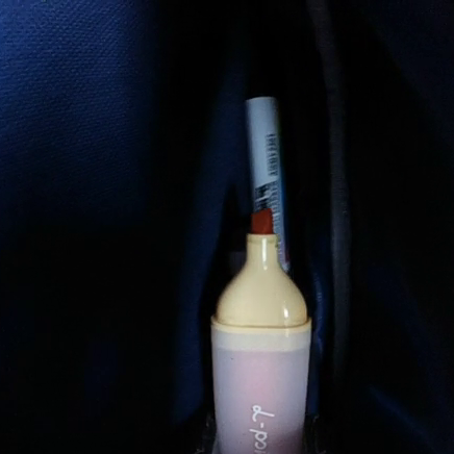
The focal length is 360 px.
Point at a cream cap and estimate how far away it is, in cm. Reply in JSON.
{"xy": [261, 297], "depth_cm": 7.5}
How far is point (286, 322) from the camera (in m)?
0.074
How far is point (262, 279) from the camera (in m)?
0.077
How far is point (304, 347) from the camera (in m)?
0.076
